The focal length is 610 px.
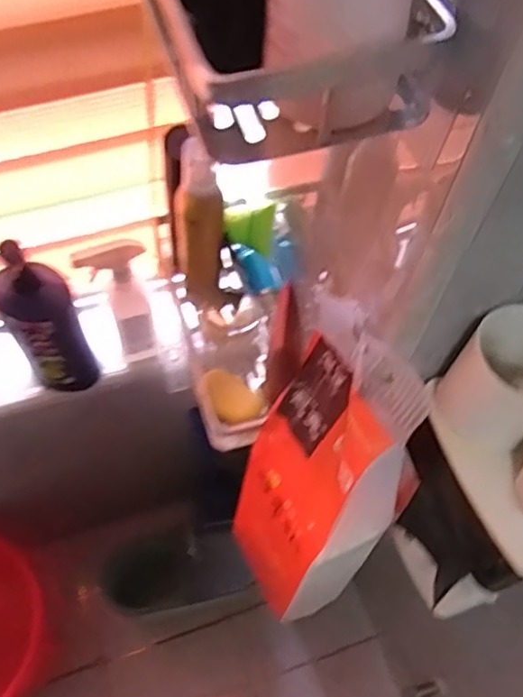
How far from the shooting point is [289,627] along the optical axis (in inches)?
51.93

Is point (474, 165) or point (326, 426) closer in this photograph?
point (474, 165)

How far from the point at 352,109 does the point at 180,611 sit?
3.982ft

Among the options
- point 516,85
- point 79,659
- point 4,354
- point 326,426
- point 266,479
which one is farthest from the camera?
point 79,659

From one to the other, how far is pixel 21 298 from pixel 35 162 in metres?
0.151

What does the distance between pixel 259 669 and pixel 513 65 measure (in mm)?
1311

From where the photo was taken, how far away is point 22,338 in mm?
764

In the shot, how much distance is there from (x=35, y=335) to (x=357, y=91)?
21.55 inches

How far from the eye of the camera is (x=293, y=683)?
1276 mm

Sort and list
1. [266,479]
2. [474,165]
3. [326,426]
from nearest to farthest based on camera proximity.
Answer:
[474,165] → [326,426] → [266,479]

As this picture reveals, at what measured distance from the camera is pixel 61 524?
3.994 feet

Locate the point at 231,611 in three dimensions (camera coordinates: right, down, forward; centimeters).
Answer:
(-7.0, 60.4, 132.3)

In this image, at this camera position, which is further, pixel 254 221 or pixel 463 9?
pixel 254 221

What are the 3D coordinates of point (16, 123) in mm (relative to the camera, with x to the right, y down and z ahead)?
(-250, -224, 640)

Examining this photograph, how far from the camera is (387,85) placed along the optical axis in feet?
1.121

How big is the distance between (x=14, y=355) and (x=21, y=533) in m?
0.500

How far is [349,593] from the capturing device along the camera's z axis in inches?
53.29

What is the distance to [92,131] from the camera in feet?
2.198

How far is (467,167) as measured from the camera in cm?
34.0

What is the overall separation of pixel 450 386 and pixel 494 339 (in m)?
0.050

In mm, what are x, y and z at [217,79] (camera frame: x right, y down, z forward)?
(-21, -122, 296)

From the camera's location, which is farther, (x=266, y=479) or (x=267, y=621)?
(x=267, y=621)

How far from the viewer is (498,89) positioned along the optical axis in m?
0.307
